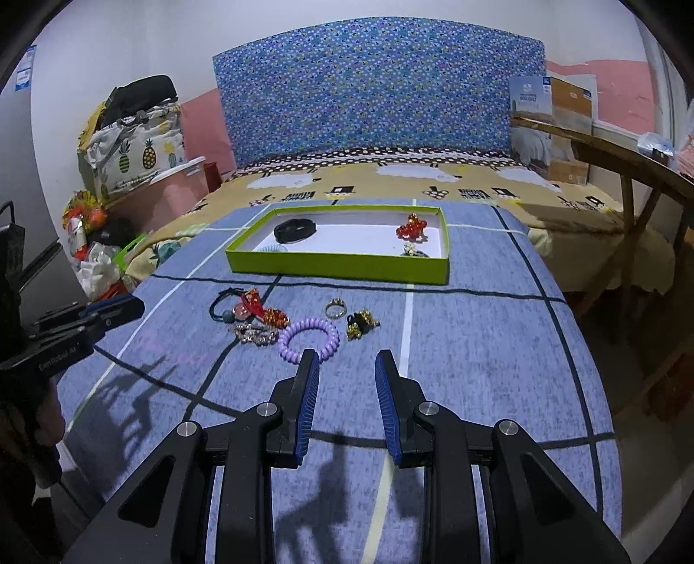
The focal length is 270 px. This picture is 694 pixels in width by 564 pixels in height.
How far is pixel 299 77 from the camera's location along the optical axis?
3.623 ft

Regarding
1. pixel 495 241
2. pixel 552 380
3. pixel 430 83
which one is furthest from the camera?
pixel 430 83

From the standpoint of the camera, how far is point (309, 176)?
3.375 ft

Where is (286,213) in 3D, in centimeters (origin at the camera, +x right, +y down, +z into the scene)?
(-10.0, -13.3, 43.7)

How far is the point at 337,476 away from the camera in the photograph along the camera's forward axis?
134 mm

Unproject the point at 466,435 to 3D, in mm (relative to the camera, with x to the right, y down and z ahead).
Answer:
(37, 44, 67)

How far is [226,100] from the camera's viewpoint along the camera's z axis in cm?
119.3

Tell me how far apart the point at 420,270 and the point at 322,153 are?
135.7 cm

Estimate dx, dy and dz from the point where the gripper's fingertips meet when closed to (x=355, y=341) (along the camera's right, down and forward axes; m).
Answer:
(0.008, 0.006, 0.097)

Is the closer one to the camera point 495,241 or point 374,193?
point 495,241

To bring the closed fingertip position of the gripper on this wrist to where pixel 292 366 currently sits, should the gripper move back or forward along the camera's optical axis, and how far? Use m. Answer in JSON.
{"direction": "forward", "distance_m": 0.082}

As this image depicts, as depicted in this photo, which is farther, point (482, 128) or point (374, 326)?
point (482, 128)

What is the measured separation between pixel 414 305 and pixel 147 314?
33.0 cm

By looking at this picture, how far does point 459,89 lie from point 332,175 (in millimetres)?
910

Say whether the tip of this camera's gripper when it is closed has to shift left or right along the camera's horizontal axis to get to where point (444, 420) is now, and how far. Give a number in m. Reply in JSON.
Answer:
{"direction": "right", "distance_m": 0.029}

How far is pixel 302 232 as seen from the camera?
38.7 cm

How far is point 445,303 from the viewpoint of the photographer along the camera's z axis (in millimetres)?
249

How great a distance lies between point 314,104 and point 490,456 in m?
1.585

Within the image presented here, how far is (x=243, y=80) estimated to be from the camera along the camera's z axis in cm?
111.3

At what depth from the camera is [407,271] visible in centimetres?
27.5

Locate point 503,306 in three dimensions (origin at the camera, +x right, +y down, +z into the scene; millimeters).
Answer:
(159, 15, 233)

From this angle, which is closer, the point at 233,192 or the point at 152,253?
the point at 152,253

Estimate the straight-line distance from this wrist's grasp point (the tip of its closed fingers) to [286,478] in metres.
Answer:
0.089

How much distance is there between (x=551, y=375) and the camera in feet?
0.534

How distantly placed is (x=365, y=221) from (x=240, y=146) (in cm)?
142.4

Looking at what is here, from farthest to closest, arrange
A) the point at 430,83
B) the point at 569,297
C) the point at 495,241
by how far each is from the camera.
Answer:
1. the point at 430,83
2. the point at 569,297
3. the point at 495,241

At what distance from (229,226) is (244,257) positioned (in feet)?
0.720
